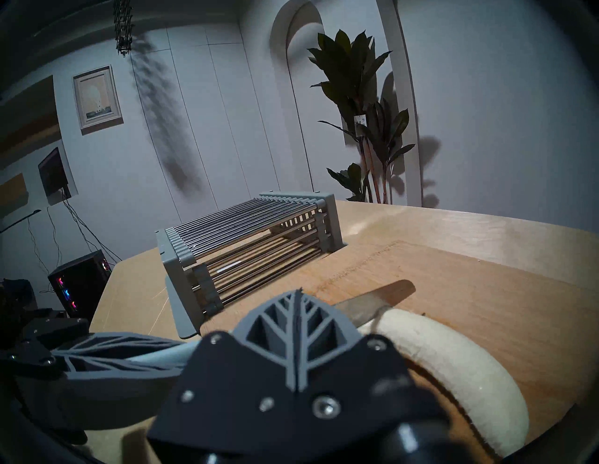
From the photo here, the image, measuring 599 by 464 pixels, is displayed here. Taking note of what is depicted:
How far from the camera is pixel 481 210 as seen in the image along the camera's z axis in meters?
1.255

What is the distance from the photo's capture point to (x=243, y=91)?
236.8 centimetres

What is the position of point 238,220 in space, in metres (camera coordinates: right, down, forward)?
(-0.084, -0.018, 0.328)

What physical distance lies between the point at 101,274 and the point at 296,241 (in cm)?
207.7

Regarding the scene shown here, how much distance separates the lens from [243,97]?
7.822 feet

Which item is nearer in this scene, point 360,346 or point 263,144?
point 360,346

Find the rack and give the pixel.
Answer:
(246,245)

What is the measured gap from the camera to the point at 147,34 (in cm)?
175.3

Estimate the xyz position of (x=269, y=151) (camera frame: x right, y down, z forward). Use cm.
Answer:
(-31.0, -95.7, 264.6)

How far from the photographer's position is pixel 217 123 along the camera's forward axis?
7.502 ft

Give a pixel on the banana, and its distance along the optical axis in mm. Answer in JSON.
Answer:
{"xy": [453, 357], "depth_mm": 106}

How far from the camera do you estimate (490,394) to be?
0.080 m

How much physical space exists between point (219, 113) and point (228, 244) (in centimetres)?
250.2

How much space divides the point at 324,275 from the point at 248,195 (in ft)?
8.044

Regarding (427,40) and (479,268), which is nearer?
(479,268)

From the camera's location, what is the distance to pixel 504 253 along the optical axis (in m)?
0.236

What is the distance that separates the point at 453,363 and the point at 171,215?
2518mm

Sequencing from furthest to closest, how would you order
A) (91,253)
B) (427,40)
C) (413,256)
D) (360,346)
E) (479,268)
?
(91,253) > (427,40) > (413,256) > (479,268) > (360,346)

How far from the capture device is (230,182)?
246.3 centimetres
